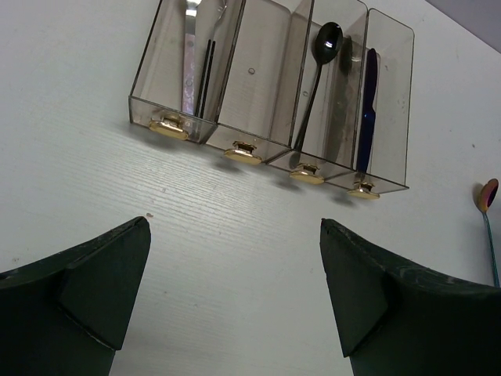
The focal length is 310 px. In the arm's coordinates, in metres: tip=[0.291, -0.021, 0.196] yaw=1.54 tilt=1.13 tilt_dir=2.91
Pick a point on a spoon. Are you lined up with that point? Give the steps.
Spoon: pixel (327, 43)
Spot straight below the gripper: (172, 241)
Error right in the picture ~ 0.182 m
Error up in the picture ~ 0.259 m
Picture right, in the arm's axes = (cos(yaw), sin(yaw)) = (cos(1.54), sin(1.54)) = (0.031, 1.000)
Picture up, in the arm's axes = (-sin(yaw), cos(yaw)) = (-1.000, 0.031)
Move = error right * picture right + error up * picture up = 0.182 * (0.031, 1.000) + 0.259 * (-1.000, 0.031) = (-0.253, 0.190) m
New position = tip + move = (0.291, -0.021) + (-0.253, 0.190) = (0.038, 0.169) m
Distance to move = sqrt((-0.253)**2 + 0.190**2) = 0.316 m
Lined up (within 0.02 m)? 0.316 >= 0.02, so no
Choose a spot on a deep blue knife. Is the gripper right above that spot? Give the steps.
Deep blue knife: pixel (365, 136)
Spot straight below the gripper: (172, 241)
Error right in the picture ~ 0.256 m
Error up in the picture ~ 0.148 m
Picture right, in the arm's axes = (cos(yaw), sin(yaw)) = (cos(1.54), sin(1.54)) = (0.031, 1.000)
Picture up, in the arm's axes = (-sin(yaw), cos(yaw)) = (-1.000, 0.031)
Move = error right * picture right + error up * picture up = 0.256 * (0.031, 1.000) + 0.148 * (-1.000, 0.031) = (-0.140, 0.261) m
New position = tip + move = (0.291, -0.021) + (-0.140, 0.261) = (0.151, 0.240) m
Distance to move = sqrt((-0.140)**2 + 0.261**2) = 0.296 m
Lined up (within 0.02 m)? 0.296 >= 0.02, so no
